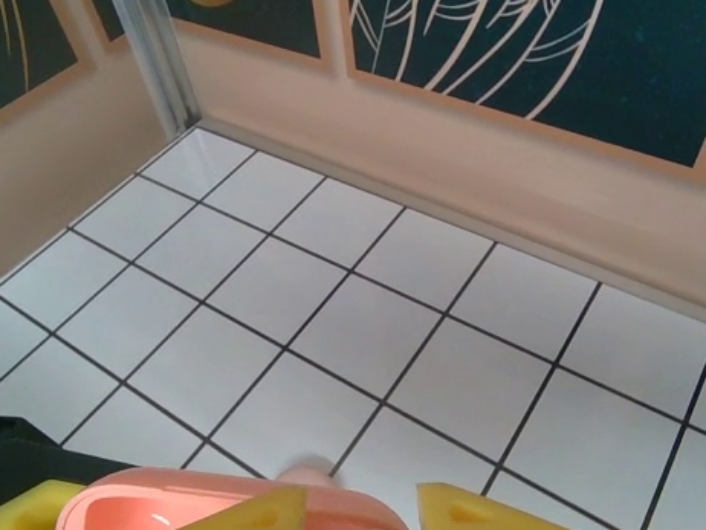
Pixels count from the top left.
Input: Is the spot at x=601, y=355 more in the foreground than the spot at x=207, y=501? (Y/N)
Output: N.
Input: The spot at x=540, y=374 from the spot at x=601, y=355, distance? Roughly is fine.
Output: ~5 cm.
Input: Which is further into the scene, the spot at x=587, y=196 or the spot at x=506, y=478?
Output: The spot at x=587, y=196.
